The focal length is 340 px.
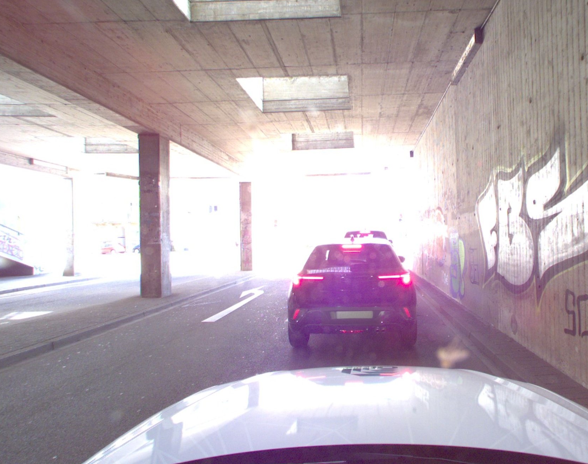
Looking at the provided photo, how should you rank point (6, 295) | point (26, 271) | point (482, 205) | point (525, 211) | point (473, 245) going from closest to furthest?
point (525, 211)
point (482, 205)
point (473, 245)
point (6, 295)
point (26, 271)

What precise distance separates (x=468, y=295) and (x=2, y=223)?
2119cm

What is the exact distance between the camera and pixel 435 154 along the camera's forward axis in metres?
8.92

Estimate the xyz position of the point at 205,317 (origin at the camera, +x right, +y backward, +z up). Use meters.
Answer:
(-1.61, -7.19, -1.66)

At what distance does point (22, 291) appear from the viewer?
46.3 feet

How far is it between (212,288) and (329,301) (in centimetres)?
695

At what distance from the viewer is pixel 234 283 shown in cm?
1240

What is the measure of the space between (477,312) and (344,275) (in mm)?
3094

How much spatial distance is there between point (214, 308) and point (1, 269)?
1542 cm

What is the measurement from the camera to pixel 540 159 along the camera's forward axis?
3.41m

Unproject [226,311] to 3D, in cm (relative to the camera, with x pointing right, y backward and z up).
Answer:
(-131, -771, -167)

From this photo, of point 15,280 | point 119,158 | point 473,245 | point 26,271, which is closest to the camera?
point 473,245

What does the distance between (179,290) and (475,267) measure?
26.3 ft

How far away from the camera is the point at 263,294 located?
956cm

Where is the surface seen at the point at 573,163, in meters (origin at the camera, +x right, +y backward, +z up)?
(2.69, -2.83, 0.65)

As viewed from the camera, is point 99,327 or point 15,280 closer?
point 99,327

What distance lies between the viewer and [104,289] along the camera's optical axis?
12.7m

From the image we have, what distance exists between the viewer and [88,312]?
25.8 ft

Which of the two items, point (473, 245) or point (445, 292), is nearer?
point (473, 245)

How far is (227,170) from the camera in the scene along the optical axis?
13.7m

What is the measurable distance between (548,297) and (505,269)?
1.17 meters

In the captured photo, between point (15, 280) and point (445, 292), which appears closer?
point (445, 292)

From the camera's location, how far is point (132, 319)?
7316mm
